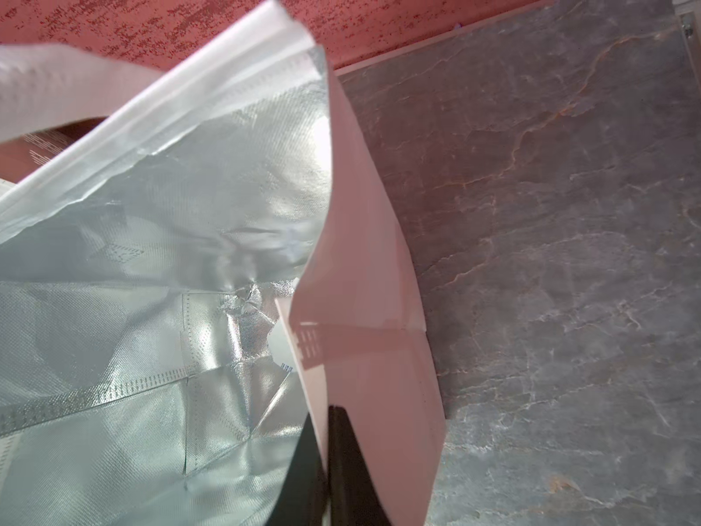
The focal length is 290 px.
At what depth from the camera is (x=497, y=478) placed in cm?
27.3

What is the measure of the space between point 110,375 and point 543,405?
36.8 centimetres

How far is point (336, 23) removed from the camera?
0.39 meters

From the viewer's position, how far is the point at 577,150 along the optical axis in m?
0.31

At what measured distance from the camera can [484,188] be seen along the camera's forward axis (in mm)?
326

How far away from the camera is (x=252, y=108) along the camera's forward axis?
0.309 feet

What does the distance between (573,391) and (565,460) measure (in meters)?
0.05

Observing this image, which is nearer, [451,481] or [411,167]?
[451,481]

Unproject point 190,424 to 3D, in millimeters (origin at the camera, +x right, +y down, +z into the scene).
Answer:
(-167, 157, 295)

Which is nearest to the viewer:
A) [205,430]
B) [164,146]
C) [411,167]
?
[164,146]

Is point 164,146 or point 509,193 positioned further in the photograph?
point 509,193

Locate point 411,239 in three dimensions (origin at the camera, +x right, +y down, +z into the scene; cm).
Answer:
(6.7, -2.6, 34.0)

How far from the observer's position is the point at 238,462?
30.3cm

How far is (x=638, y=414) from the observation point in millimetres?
255

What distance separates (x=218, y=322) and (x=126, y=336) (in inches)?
3.87

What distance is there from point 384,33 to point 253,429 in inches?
19.23

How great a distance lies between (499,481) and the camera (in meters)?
0.27

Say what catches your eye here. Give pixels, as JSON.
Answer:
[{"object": "delivery bag", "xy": [113, 319]}]
